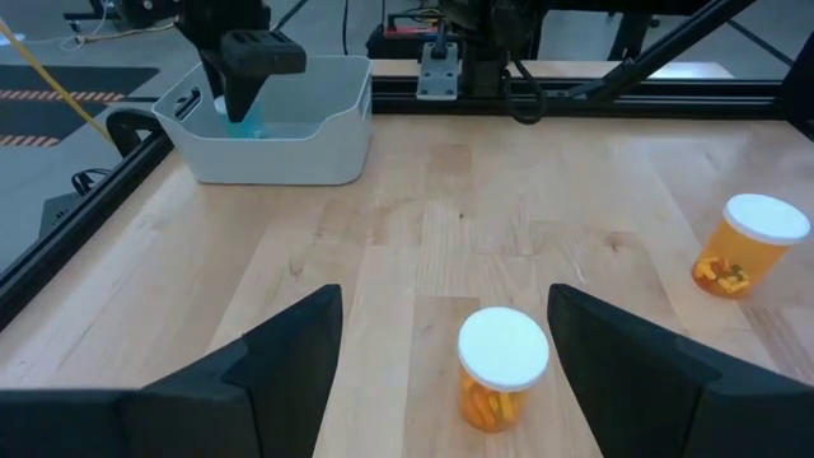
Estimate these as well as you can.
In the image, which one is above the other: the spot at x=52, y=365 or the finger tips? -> In the image, the finger tips are above the spot at x=52, y=365.
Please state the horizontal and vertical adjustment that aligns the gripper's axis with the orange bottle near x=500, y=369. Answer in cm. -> It's 3.2 cm to the right and 7.3 cm down in the gripper's frame.
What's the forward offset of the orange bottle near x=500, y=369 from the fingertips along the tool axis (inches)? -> 2.6 in or so.
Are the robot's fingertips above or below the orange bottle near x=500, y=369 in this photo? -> In the photo, the robot's fingertips are above the orange bottle near x=500, y=369.
